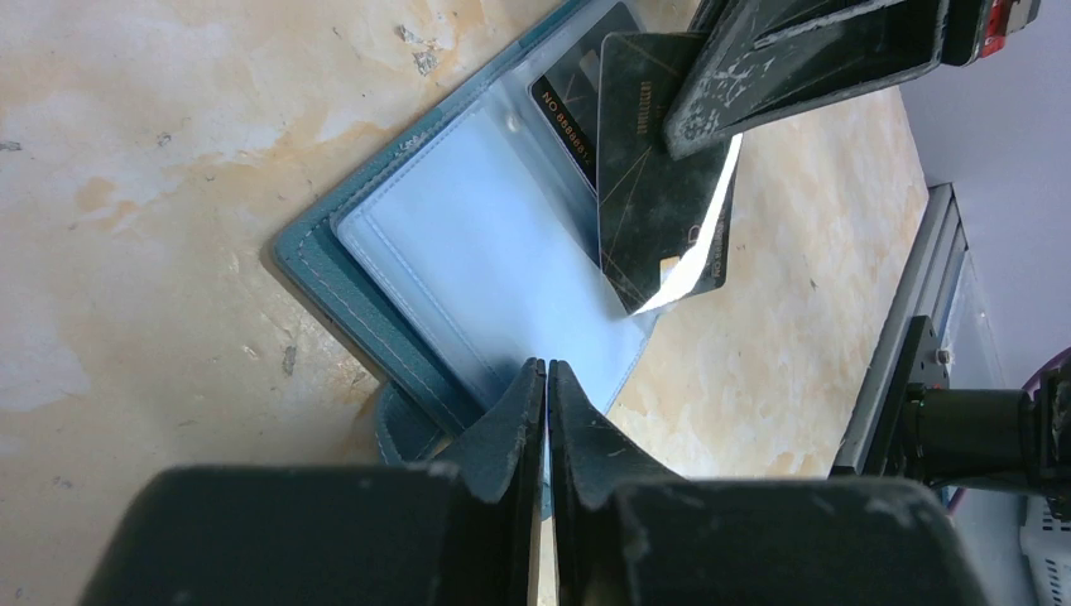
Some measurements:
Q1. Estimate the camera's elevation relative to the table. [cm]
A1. The camera is at 12.4 cm.

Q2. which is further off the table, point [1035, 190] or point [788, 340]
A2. It's point [1035, 190].

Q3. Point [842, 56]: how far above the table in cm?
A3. Its height is 7.1 cm.

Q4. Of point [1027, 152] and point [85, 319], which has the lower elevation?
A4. Point [85, 319] is lower.

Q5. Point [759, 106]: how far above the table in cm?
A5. It's 5.3 cm up.

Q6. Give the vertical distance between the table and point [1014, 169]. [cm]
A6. It's 5.2 cm up.

